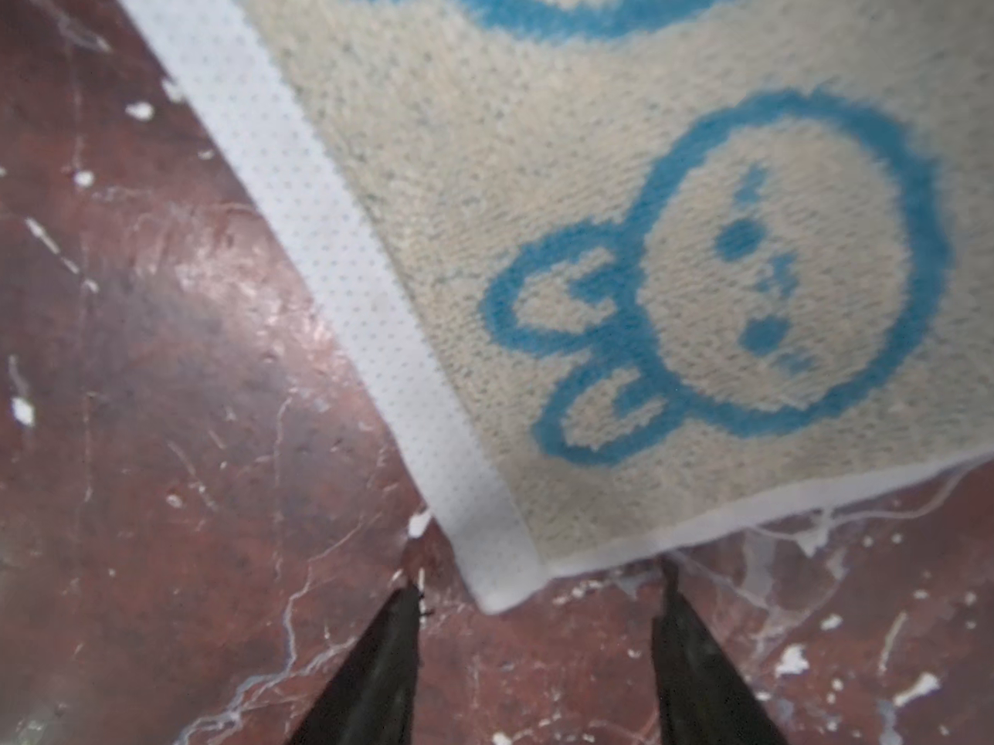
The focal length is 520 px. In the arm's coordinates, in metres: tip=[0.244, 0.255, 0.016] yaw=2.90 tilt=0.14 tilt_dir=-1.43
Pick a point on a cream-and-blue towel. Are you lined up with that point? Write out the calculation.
Cream-and-blue towel: at (690, 210)
Going straight down, the gripper lands at: (525, 577)
Gap right in the picture ≈ 0.024 m
Gap up in the picture ≈ 0.067 m
Picture right, in the arm's axes = (cos(yaw), sin(yaw)) = (cos(2.90), sin(2.90)) = (-0.971, 0.239)
Picture up, in the arm's axes = (-sin(yaw), cos(yaw)) = (-0.239, -0.971)
Move = gap right · picture right + gap up · picture up = 0.024 · (-0.971, 0.239) + 0.067 · (-0.239, -0.971) = (-0.039, -0.059) m
New position = tip + move = (0.244, 0.255) + (-0.039, -0.059) = (0.205, 0.196) m
Distance to move = √((-0.039)² + (-0.059)²) = 0.071 m
Lined up (within 0.02 m)? 0.071 ≥ 0.02, so no
